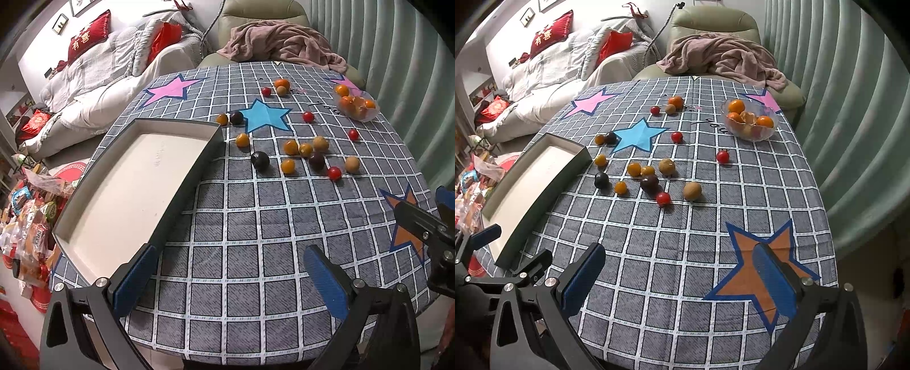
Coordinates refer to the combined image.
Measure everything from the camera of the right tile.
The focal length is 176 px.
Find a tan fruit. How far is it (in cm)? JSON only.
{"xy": [692, 191], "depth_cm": 23.6}
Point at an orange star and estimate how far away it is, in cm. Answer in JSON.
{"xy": [745, 273], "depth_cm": 18.5}
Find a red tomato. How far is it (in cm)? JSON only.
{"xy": [663, 199], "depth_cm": 23.7}
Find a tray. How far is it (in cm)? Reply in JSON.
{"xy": [540, 176], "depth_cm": 29.3}
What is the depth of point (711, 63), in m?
0.769
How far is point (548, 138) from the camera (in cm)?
35.1
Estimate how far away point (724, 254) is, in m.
0.202
